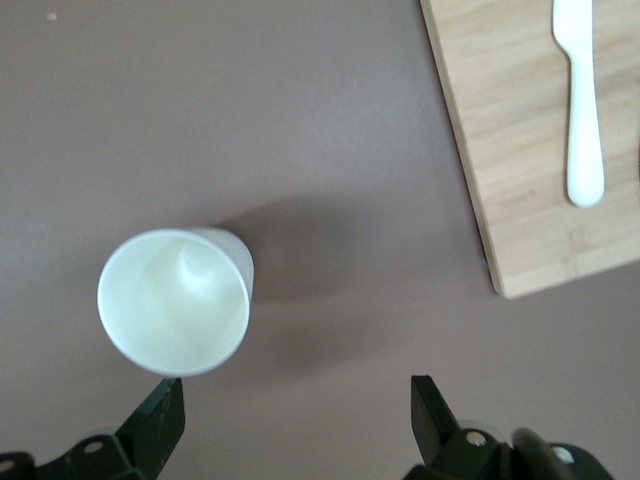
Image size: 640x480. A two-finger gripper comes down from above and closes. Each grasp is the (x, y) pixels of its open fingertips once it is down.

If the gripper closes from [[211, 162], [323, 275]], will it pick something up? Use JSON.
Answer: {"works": false, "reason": "misses"}

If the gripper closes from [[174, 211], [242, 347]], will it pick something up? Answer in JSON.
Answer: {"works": true}

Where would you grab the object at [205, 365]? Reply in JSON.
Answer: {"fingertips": [[135, 231], [245, 344]]}

